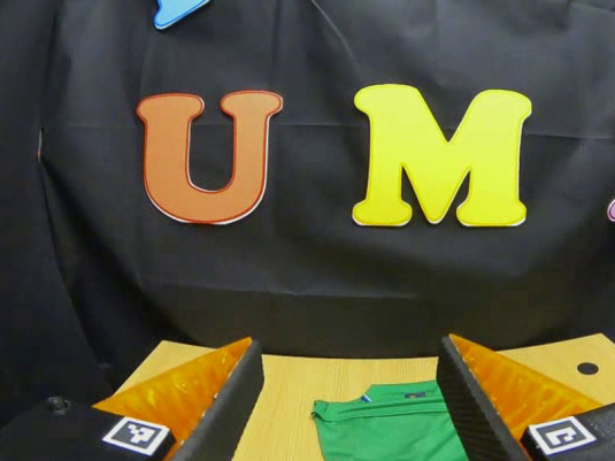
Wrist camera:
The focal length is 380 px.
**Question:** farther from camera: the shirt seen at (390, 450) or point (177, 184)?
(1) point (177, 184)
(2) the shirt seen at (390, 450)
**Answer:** (1)

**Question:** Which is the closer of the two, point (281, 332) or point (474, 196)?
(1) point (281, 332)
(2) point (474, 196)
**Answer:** (2)

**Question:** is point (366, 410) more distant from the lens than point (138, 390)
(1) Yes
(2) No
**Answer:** (1)

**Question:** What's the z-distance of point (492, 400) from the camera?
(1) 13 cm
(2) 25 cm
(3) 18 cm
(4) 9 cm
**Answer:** (4)

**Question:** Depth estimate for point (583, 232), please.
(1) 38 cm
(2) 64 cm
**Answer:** (2)

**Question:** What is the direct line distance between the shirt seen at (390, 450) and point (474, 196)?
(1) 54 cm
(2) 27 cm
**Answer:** (1)

